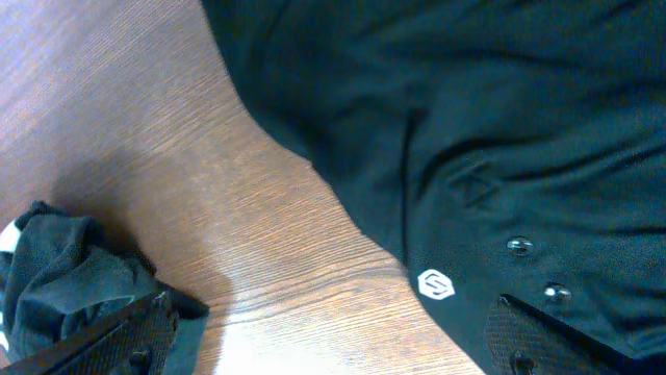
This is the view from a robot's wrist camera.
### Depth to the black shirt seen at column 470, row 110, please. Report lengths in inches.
8.0 in

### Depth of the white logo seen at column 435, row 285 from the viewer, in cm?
22.9 cm

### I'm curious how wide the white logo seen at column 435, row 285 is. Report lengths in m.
0.022 m

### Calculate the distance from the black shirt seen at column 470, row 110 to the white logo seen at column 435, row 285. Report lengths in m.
0.117 m

